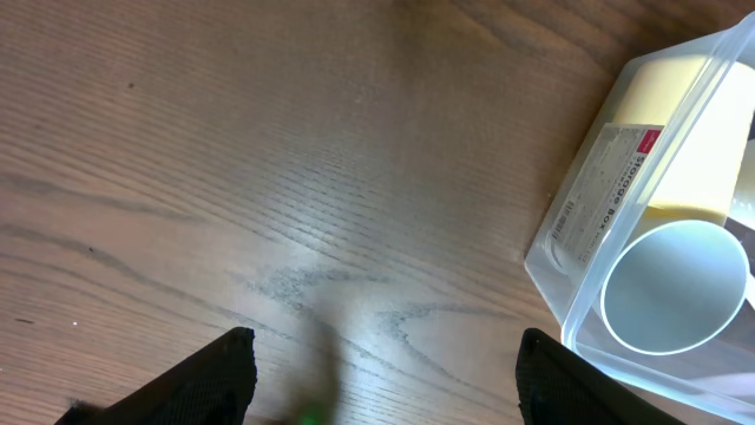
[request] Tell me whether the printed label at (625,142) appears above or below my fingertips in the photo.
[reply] above
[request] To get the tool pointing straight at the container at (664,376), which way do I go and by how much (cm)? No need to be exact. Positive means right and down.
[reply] 16, 10
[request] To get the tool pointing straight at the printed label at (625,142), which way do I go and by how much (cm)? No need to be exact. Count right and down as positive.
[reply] 14, -2
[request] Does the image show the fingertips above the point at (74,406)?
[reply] yes
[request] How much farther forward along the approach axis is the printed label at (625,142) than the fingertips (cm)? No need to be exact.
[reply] 14
